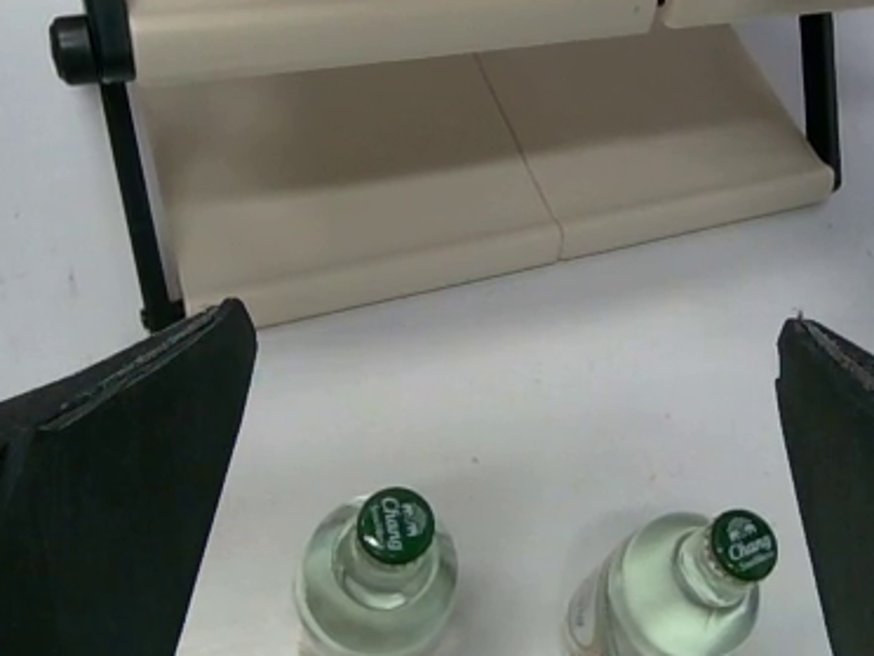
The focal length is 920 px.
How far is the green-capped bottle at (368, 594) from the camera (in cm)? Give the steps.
Real size ~ 6.0 cm
Endpoints: (298, 603), (454, 584)
Size in the image = sqrt((454 - 298)**2 + (603 - 584)**2) = 157 px
Distance from the camera = focal length * real size / size in the image = 920 * 6.0 / 157 = 35.2 cm
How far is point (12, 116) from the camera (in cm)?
57.1
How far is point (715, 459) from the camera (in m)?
0.551
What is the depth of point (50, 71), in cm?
59.8
